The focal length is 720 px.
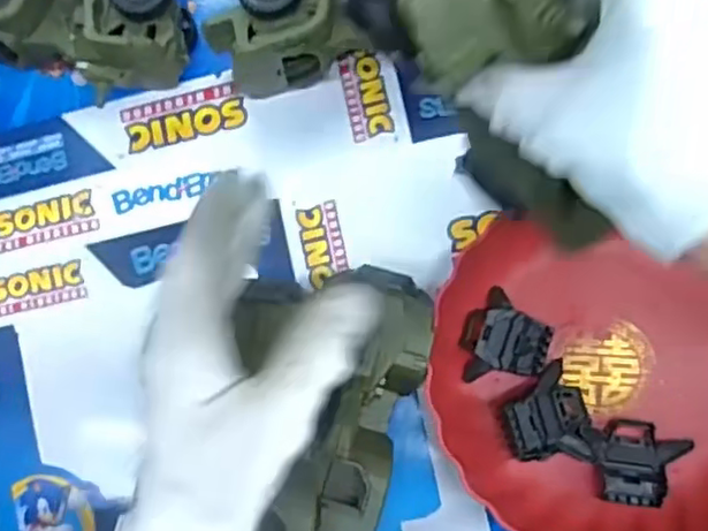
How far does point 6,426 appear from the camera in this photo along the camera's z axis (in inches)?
20.57

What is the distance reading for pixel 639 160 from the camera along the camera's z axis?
29.3 cm

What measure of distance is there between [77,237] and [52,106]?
11.0 cm

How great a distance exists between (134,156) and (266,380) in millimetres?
327

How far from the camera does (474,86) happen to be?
0.331 m

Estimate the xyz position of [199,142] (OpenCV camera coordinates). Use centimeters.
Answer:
(-11.9, -9.3, 54.9)

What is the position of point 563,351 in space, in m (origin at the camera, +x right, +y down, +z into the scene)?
(0.143, 0.062, 0.522)

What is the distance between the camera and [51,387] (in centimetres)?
53.1

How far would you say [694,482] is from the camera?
0.494m

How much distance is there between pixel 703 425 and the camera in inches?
19.73

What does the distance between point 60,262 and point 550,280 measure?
0.361 m

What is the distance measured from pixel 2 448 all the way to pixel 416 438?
0.316 metres

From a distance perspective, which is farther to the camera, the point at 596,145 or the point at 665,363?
the point at 665,363

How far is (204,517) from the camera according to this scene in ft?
0.922

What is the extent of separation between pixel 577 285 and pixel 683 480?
145 mm

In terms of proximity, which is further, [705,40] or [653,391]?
[653,391]

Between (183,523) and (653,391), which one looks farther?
(653,391)

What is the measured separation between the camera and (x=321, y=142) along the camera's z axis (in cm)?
55.0

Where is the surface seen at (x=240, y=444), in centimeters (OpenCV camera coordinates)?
(-4.5, 7.1, 27.7)

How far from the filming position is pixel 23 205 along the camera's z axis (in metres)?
0.545

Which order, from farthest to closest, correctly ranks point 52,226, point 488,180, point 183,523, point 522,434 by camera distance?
point 52,226 → point 522,434 → point 488,180 → point 183,523

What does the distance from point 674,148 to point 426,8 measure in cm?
10.5

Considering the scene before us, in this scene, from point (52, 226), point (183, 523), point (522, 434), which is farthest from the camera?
point (52, 226)
